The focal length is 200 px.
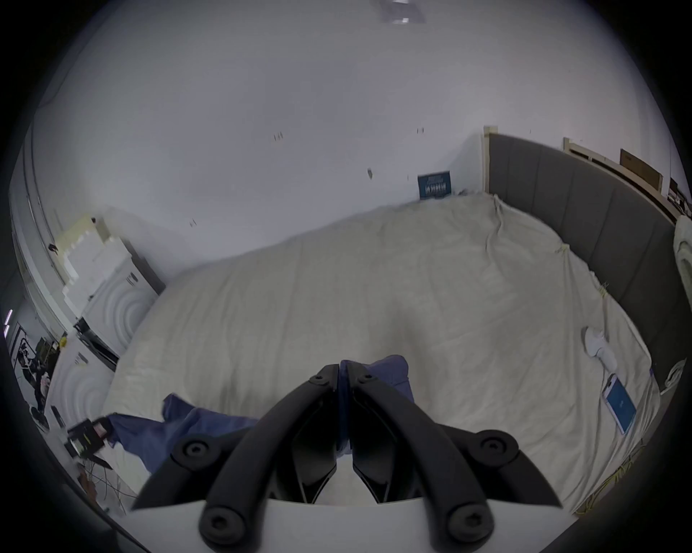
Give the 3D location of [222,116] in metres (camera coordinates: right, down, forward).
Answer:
(-0.543, -0.708, 0.605)

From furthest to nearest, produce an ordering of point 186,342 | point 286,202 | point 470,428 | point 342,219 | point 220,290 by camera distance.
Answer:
point 342,219 > point 286,202 > point 220,290 > point 186,342 > point 470,428

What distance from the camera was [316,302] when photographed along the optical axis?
1.847 feet

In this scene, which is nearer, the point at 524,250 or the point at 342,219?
the point at 524,250

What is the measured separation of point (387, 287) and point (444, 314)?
6.59 inches

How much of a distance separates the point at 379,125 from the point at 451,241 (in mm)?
579

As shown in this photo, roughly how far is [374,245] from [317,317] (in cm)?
32.3

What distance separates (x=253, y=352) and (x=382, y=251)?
490 millimetres

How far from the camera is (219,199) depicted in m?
0.855

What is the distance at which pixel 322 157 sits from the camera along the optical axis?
2.603 feet

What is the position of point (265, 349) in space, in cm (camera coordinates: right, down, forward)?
(-20.9, 18.6, 48.1)

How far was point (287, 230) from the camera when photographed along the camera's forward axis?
99.9 cm

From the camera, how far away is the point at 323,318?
512mm

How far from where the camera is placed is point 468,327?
379 mm

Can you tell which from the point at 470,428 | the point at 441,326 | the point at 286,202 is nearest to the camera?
the point at 470,428

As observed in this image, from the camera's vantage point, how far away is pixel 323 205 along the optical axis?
933 millimetres

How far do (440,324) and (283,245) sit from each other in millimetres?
753

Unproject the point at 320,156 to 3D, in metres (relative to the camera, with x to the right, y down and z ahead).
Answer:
(-0.114, -0.524, 0.789)

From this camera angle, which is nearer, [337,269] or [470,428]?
[470,428]

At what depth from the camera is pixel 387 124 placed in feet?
2.318

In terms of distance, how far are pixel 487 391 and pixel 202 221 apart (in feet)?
4.335

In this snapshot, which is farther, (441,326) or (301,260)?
(301,260)

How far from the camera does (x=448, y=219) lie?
0.689 m
